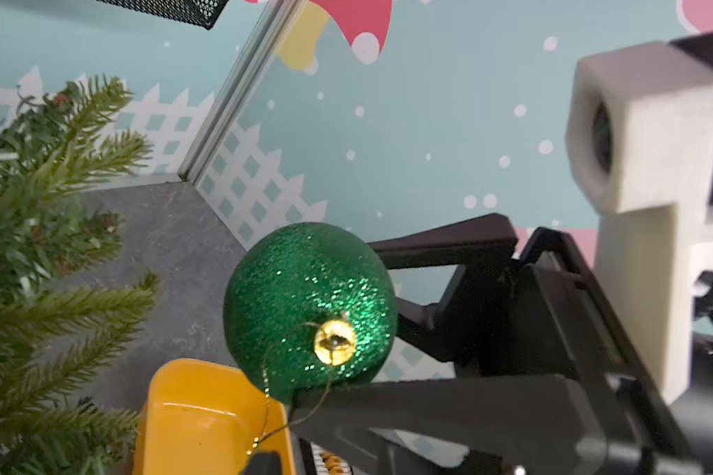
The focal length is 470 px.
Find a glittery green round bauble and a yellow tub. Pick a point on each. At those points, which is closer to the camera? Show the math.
Glittery green round bauble: at (311, 275), depth ≈ 13.4 cm
Yellow tub: at (200, 428), depth ≈ 55.9 cm
Depths: 13.4 < 55.9
Answer: glittery green round bauble
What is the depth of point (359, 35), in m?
0.712
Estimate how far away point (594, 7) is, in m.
0.565
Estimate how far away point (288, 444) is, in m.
0.566
